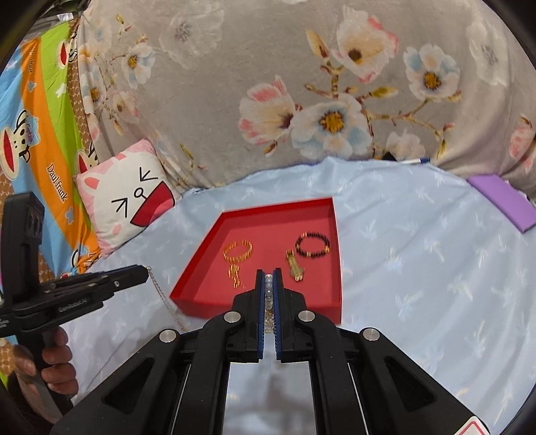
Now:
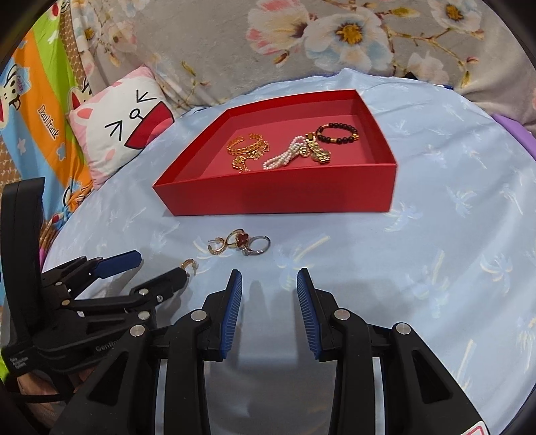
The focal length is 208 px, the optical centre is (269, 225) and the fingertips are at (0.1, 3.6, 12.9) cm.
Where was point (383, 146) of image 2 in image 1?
[338, 280]
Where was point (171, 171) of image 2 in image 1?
[179, 284]
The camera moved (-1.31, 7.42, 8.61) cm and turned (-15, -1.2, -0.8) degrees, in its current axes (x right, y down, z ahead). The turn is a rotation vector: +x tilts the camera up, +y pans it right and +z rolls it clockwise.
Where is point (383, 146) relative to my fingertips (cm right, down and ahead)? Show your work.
Match in image 1: (338, 280)
Lens distortion: too large to triangulate
Depth by eye ≈ 15.8 cm
Right of the camera ≈ 10.3 cm
Down from the camera ≈ -7.1 cm
Offset = (right, down, depth) - fingertips = (10.3, -7.1, 15.8) - (0.1, 3.6, 12.9) = (10.2, -10.7, 2.9) cm
Between the fingers? no
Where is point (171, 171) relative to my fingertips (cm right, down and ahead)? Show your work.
Match in image 1: (179, 284)
Lens distortion: too large to triangulate
Depth by eye ≈ 23.3 cm
Right of the camera ≈ -12.2 cm
Down from the camera ≈ -6.7 cm
Offset = (right, down, depth) - fingertips = (-12.2, -6.7, 23.3) - (0.1, 3.6, 12.9) = (-12.3, -10.3, 10.4) cm
Between the fingers? no
